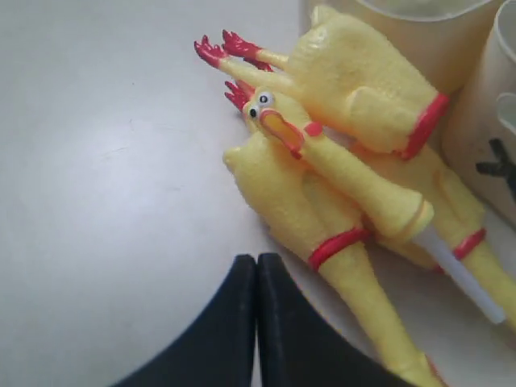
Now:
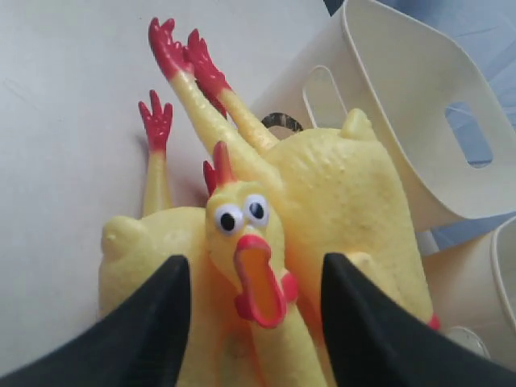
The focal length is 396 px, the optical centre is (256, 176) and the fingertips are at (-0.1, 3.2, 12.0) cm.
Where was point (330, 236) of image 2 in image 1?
[331, 90]
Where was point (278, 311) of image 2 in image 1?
[299, 139]
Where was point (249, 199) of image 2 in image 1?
[259, 96]
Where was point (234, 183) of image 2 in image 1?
[254, 94]
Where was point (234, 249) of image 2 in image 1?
[260, 122]
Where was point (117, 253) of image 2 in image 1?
[233, 166]
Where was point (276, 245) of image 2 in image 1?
[294, 112]
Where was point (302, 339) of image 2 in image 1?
[335, 151]
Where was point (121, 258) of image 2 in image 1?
[235, 167]
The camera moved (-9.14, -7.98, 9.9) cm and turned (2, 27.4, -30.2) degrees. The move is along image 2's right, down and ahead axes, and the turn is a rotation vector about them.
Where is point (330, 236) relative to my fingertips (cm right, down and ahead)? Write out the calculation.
Match in image 1: (331, 90)
Lens distortion: small
Corrected for the turn = (331, 90) rotated by (-2, -27.4, 30.2) degrees = (177, 104)
Parallax in x = 177 - 330 = -153 px
Pixels from centre = 177 - 256 = -79 px
Depth = (focal length · move right - pixels from centre · move ahead) / parallax = (396 · (-9.14) - (-79) · 9.9) / (-153) = (-3619.44 - (-782.1)) / (-153) = -2837.34 / (-153) = 18.5 cm
Right of the camera = (x - centre x) · depth / focal length = (330 - 256) · 18.5 / 396 = 3.5 cm
Down from the camera = (y - centre y) · depth / focal length = (236 - 176) · 18.5 / 396 = 2.8 cm
Offset = (right, down, depth) - fingertips = (3.5, 2.8, 18.5) - (-0.1, 3.2, 12.0) = (3.6, -0.4, 6.5) cm
Would closing now pinch that exact spot? no
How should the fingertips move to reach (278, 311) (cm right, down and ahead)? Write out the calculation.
Match in image 1: (299, 139)
Lens distortion: small
Corrected for the turn = (299, 139) rotated by (-2, -27.4, 30.2) degrees = (122, 128)
Parallax in y = 128 - 311 = -183 px
Pixels from centre = 128 - 176 = -48 px
Depth = (focal length · move down - pixels from centre · move ahead) / parallax = (396 · (-7.98) - (-48) · 9.9) / (-183) = (-3160.08 - (-475.2)) / (-183) = -2684.88 / (-183) = 14.7 cm
Right of the camera = (x - centre x) · depth / focal length = (278 - 256) · 14.7 / 396 = 0.8 cm
Down from the camera = (y - centre y) · depth / focal length = (311 - 176) · 14.7 / 396 = 5.0 cm
Offset = (right, down, depth) - fingertips = (0.8, 5.0, 14.7) - (-0.1, 3.2, 12.0) = (0.9, 1.8, 2.7) cm
Would closing now pinch that exact spot? no
